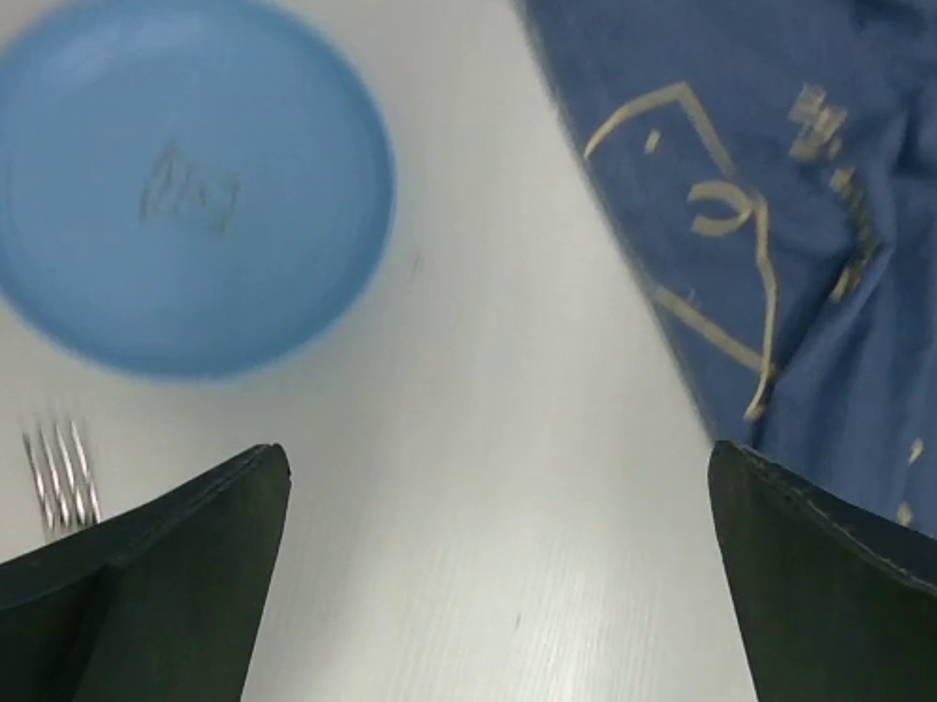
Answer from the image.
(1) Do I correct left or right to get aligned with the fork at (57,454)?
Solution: left
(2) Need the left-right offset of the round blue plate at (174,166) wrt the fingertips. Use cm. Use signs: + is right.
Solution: -16.1
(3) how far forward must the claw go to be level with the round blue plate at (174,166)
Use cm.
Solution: 22.7
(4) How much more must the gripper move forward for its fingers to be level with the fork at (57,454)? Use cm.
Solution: 10.5
